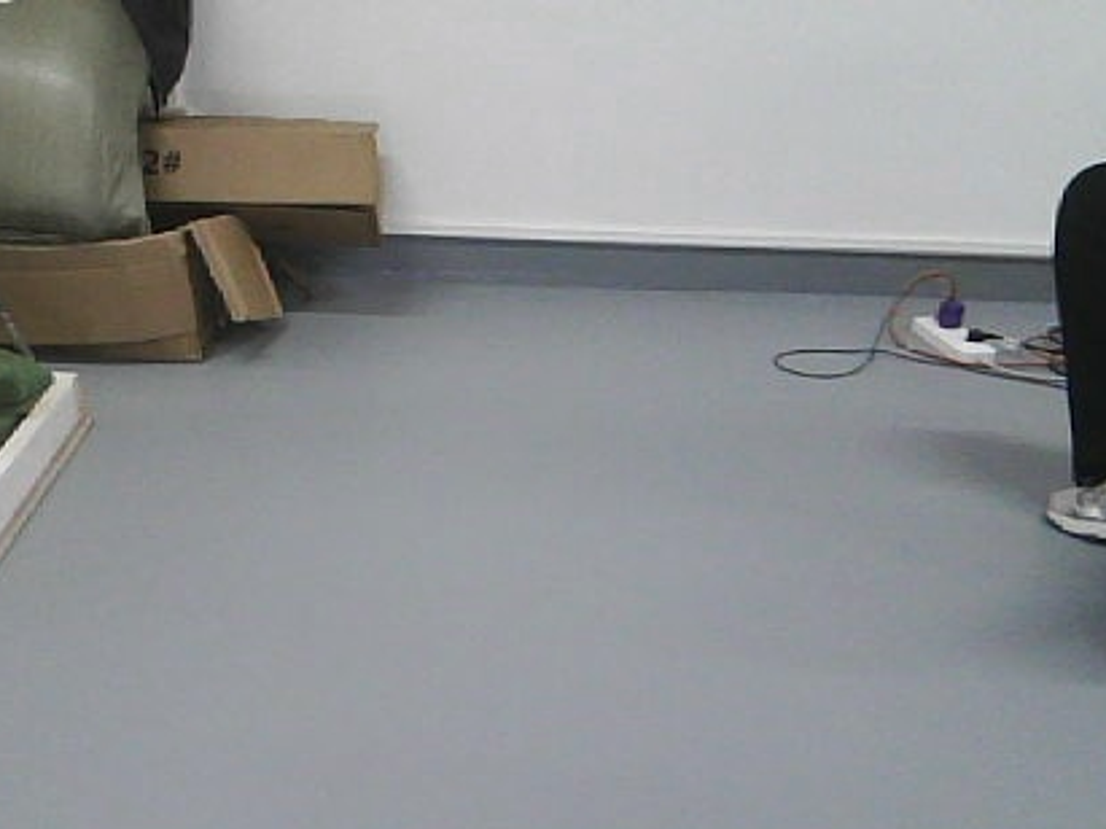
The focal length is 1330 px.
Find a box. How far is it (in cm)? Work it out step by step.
Position in the image: (297, 176)
Opposite edges: (257, 235), (262, 120)
Apparent size = sqrt((262 - 257)^2 + (235 - 120)^2) = 115 px
Physical size ≈ 22.9 cm
Distance = focal length * physical size / apparent size = 1330 * 22.9 / 115 = 264.8 cm
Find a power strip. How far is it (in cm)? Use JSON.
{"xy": [948, 343], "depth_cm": 276.6}
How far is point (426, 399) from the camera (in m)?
2.53
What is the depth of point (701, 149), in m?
2.94
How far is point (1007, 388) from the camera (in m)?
2.62
